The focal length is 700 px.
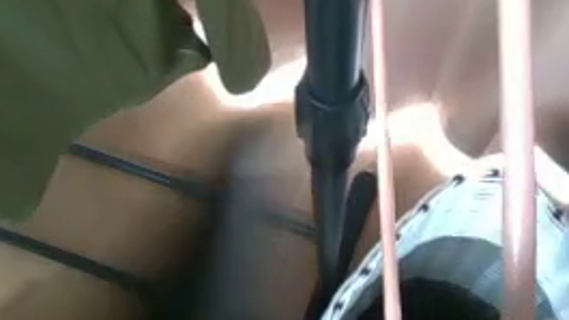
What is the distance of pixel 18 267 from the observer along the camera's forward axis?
1053 millimetres

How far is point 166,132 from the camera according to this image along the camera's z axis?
42.32 inches

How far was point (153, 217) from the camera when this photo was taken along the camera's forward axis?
1.05 meters

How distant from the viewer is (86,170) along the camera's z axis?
3.520 feet
